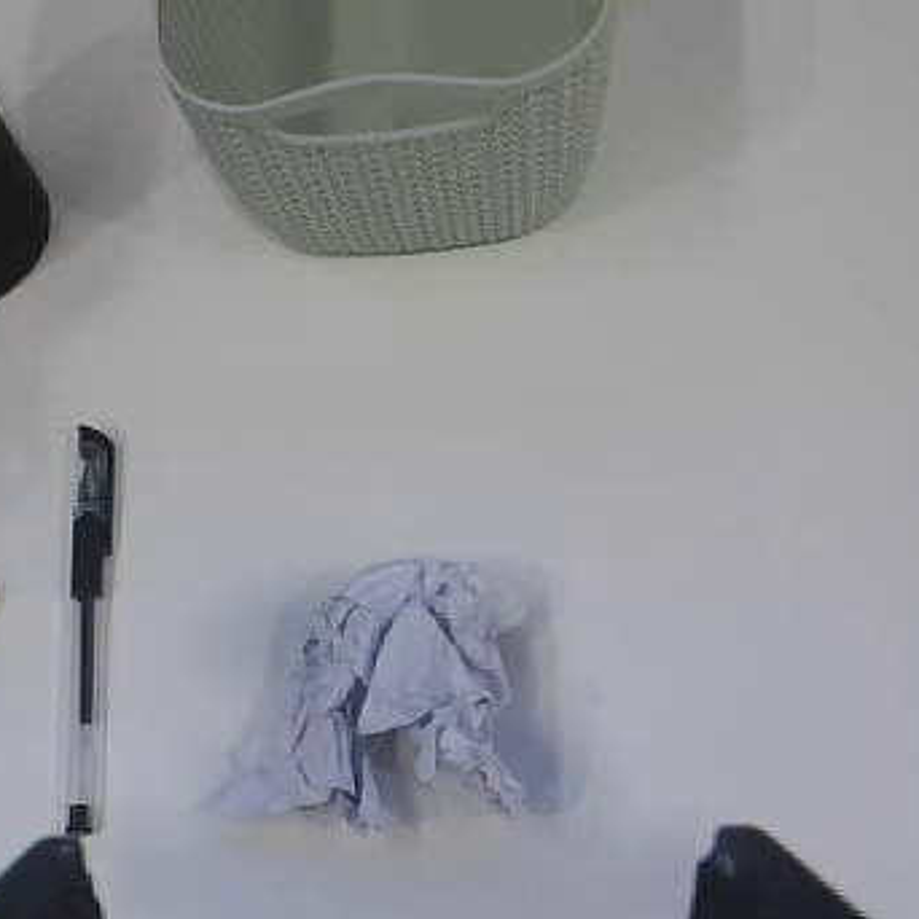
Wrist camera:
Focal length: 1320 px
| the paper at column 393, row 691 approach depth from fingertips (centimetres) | 23.9 |
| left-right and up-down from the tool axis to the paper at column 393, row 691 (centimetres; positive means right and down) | 0.7, 11.2 |
